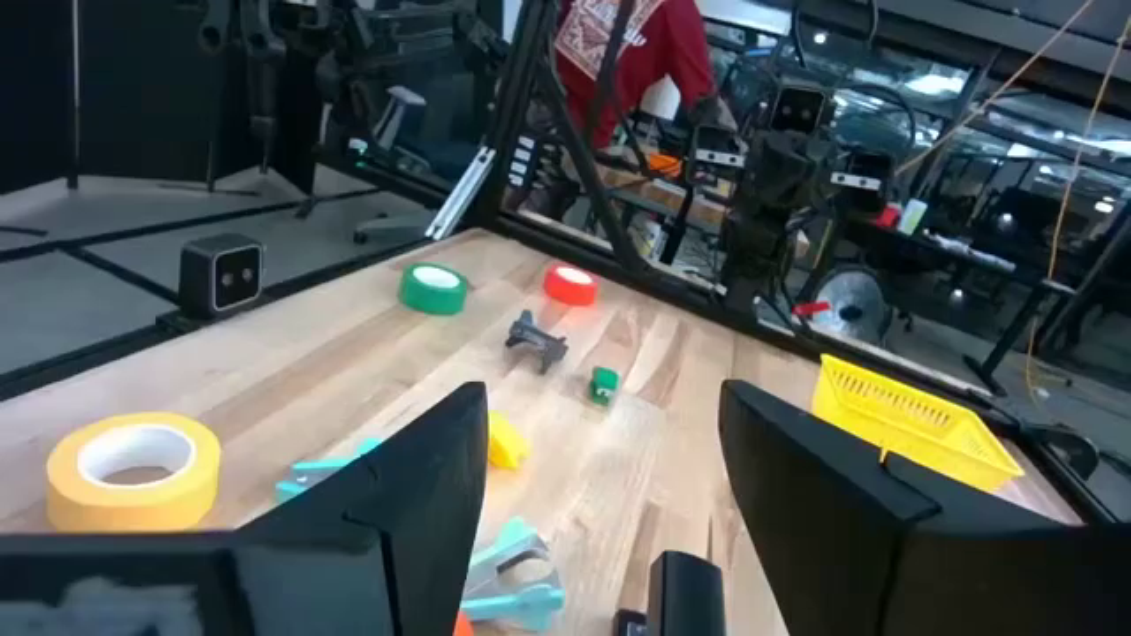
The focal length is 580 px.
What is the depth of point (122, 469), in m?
0.262
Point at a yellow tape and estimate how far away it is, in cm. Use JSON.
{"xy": [135, 440], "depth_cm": 26.2}
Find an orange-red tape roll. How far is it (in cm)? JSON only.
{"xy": [571, 283], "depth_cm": 63.9}
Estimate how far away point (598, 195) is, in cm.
74.6
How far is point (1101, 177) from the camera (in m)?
3.678
